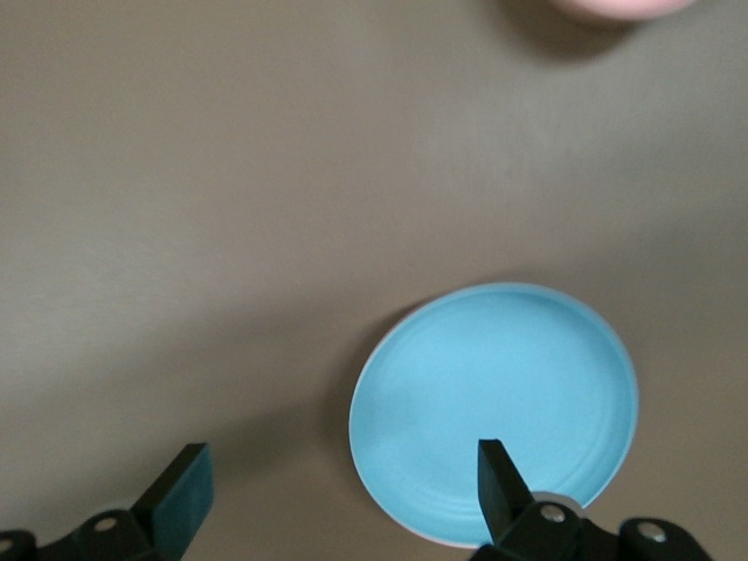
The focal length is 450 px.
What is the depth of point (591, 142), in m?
0.327
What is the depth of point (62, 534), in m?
0.371
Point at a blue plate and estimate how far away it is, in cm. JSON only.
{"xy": [496, 409], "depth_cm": 33.9}
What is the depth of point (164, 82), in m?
0.326
